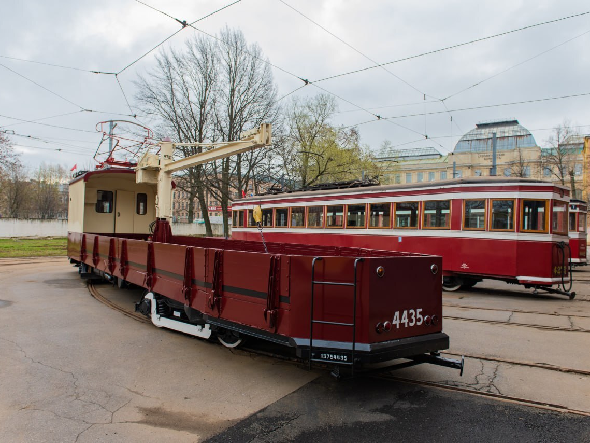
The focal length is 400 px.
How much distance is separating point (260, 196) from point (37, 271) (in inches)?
373

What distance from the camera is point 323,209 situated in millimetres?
15196

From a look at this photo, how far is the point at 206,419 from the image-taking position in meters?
3.67

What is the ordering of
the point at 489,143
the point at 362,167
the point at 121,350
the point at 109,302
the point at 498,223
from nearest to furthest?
the point at 121,350, the point at 109,302, the point at 498,223, the point at 362,167, the point at 489,143

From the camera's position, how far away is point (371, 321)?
3882 mm

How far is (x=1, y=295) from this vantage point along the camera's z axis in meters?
9.78

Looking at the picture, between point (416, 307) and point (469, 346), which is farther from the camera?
point (469, 346)

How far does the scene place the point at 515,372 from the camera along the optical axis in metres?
5.00

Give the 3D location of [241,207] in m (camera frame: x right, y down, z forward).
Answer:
(-2.71, -0.69, 20.00)

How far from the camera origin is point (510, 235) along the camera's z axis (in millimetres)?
10543

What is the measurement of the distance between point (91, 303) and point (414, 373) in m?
7.30

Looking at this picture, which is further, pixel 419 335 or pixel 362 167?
pixel 362 167

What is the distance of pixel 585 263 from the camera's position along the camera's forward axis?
18.8 meters

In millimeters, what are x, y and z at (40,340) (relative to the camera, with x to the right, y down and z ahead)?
(-3883, 1802, 6064)

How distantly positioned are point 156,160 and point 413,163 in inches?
2414

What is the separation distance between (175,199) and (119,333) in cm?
7472

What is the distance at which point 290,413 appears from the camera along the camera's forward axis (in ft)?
12.5

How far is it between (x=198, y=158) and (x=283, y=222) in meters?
8.97

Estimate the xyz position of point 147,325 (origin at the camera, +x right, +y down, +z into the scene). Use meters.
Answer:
(-2.63, 1.85, 7.10)

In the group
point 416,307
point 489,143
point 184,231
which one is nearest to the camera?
point 416,307

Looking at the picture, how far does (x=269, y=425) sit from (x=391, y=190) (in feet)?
33.9

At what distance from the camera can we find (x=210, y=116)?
30416mm

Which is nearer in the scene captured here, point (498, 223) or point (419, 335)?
point (419, 335)
